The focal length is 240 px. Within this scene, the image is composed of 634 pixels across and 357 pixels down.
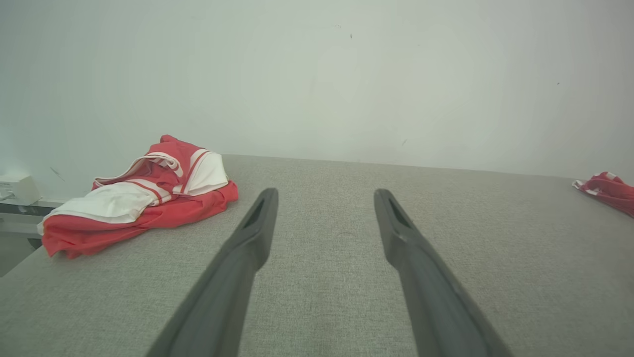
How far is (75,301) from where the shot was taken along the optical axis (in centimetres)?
20.6

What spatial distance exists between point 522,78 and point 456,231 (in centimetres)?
57.2

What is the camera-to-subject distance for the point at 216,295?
0.063 meters

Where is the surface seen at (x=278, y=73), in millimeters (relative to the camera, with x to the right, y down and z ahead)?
(-92, -285, 593)

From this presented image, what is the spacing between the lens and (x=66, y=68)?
1.889ft

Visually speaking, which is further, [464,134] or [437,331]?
[464,134]

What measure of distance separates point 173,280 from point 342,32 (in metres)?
0.594

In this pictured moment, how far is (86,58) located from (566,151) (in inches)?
53.20

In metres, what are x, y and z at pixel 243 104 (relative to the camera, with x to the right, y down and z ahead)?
(-0.188, -0.218, 0.624)

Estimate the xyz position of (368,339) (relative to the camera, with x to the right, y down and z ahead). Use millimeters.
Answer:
(44, 126, 197)

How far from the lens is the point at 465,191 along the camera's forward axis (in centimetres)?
41.3

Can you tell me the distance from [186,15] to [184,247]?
1.826 ft

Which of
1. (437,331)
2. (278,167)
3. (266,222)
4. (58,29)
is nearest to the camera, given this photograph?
(437,331)

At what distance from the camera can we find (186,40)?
0.558 metres

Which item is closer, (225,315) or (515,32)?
(225,315)

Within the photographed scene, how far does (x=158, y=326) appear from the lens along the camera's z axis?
0.194 meters

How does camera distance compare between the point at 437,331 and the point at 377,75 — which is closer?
the point at 437,331

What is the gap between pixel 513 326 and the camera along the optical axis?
0.210m

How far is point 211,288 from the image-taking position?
64 mm

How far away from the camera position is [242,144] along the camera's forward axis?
67.2 centimetres

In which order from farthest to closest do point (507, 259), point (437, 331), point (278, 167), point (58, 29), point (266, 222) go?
point (58, 29) → point (278, 167) → point (507, 259) → point (266, 222) → point (437, 331)

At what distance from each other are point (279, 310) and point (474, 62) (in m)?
0.708

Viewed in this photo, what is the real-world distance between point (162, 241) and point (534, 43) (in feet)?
2.897
